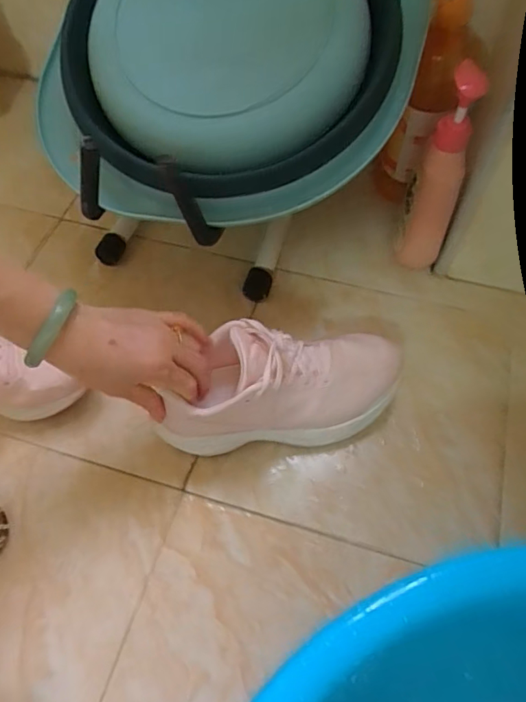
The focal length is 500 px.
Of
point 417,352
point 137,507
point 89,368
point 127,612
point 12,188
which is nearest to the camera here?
point 89,368

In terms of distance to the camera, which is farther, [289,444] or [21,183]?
[21,183]

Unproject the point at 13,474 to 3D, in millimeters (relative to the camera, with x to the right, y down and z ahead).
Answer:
(-254, 126, 505)

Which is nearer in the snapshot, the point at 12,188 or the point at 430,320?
the point at 430,320

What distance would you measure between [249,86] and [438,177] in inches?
8.74

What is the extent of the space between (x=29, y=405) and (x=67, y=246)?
259mm

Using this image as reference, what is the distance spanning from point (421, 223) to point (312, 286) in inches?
5.79

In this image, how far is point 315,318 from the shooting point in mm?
602

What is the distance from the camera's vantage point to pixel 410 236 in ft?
1.966

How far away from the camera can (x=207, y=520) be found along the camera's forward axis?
0.479 meters

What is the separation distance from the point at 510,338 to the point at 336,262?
0.228 metres

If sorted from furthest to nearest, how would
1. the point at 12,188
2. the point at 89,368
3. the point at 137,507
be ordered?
the point at 12,188, the point at 137,507, the point at 89,368

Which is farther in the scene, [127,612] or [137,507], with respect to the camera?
[137,507]

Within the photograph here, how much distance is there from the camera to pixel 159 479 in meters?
0.503

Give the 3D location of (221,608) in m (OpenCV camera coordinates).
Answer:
(-0.037, 0.228, 0.440)

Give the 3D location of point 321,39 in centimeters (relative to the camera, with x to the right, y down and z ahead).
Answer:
(5.6, -29.7, 47.3)

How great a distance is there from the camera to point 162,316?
43.9 centimetres

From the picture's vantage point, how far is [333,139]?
1.506 ft

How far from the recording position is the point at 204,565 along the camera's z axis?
0.459 m

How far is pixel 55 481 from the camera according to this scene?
50.2 centimetres

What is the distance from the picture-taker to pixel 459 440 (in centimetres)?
51.6

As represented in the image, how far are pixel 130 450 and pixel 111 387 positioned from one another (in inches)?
5.28

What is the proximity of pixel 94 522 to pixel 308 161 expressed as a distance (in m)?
0.398
